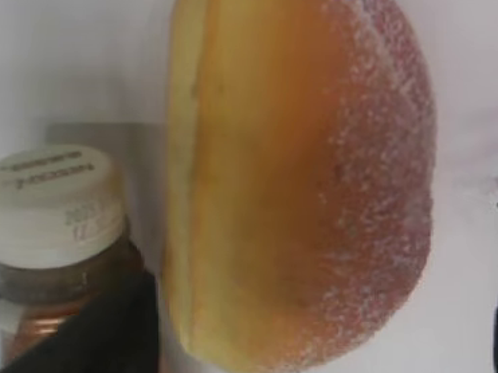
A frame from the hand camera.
Suppose the picture is shown in a mirror. Does the bottle at (51, 201) then appear on the left?
=> no
Trimming one side off the image so that the bottle at (51, 201) is cut out, which side goes, the left or right?
=> left
